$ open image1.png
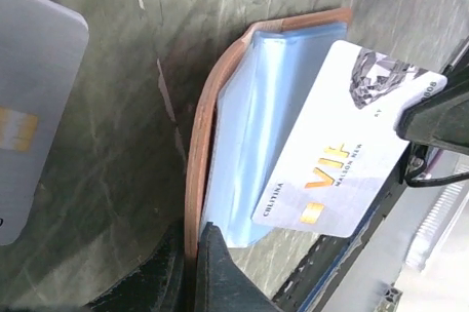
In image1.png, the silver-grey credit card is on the right.
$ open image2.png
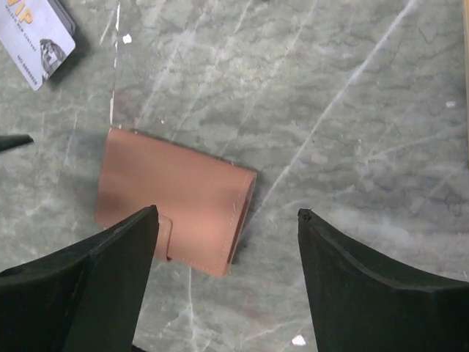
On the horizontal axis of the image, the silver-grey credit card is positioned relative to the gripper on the left.
